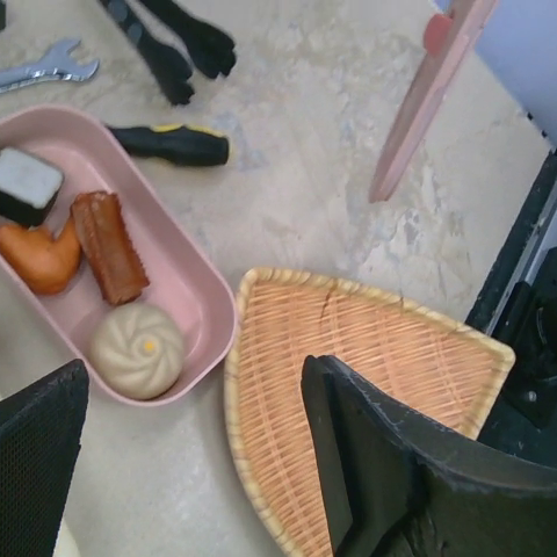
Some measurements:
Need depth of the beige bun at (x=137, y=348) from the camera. 28.5 cm
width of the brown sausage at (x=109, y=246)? 3.0 cm
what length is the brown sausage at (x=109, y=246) 7.4 cm
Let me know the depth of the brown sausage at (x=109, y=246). 31.0 cm
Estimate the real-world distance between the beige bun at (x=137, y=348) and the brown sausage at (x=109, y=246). 6.9 cm
